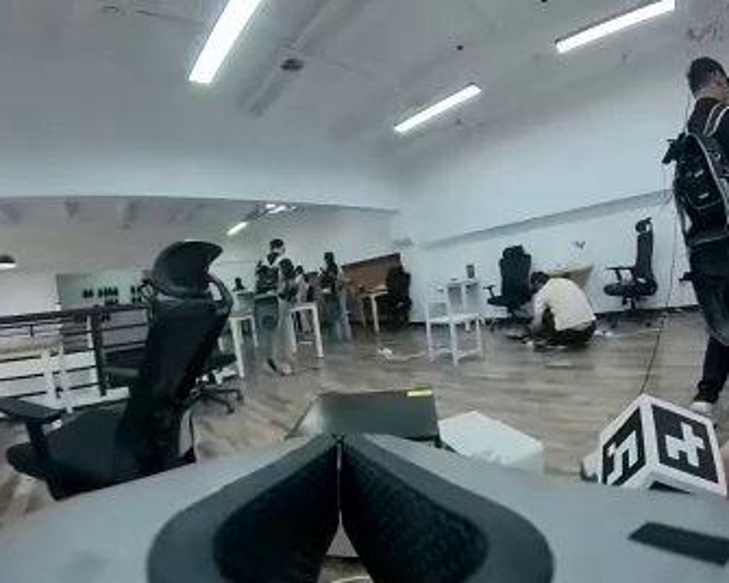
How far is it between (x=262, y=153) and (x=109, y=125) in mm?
1802

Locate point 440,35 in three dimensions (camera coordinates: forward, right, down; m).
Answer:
(2.870, 0.845, -2.645)

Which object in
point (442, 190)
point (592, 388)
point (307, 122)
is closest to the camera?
point (592, 388)

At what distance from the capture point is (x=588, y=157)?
3483mm

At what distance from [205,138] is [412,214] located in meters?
3.409

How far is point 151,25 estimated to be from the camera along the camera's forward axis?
6.896 ft

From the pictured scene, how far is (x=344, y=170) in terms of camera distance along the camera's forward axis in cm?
469.7

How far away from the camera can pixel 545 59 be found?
3.132 metres

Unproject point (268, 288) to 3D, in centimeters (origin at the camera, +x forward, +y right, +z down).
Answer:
(332.2, -99.3, -3.0)

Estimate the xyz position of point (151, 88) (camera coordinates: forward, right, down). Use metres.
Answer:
(2.814, -2.318, -2.254)

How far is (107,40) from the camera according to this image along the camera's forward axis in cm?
206.7

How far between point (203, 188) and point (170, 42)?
1567 mm

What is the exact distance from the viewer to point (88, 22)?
1796mm

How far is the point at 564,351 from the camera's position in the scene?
280.2 cm

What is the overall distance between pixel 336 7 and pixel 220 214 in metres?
3.443

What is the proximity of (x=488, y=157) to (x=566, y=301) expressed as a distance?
255.4cm

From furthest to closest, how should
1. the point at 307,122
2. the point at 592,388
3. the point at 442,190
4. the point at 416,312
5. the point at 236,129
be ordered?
1. the point at 416,312
2. the point at 442,190
3. the point at 307,122
4. the point at 236,129
5. the point at 592,388

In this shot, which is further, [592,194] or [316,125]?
[316,125]

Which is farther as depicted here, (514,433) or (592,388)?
(592,388)

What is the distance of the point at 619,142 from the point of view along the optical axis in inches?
125.96

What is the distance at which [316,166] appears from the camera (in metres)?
4.362

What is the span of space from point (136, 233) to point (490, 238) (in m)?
5.683
